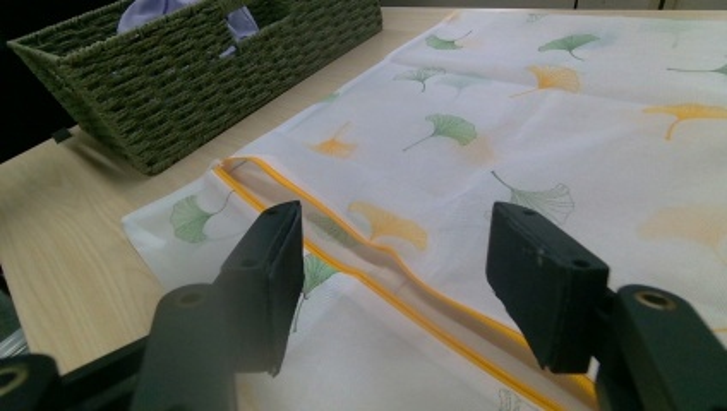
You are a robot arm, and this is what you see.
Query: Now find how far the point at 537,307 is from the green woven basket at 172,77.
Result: 0.381 m
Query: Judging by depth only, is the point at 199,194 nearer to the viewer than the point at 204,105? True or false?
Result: True
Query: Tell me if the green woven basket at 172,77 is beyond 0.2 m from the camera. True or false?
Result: True
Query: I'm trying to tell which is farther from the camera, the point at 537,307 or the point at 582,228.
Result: The point at 582,228
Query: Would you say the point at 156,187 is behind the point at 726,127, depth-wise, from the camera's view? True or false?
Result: True
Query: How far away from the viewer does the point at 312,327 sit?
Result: 0.199 m
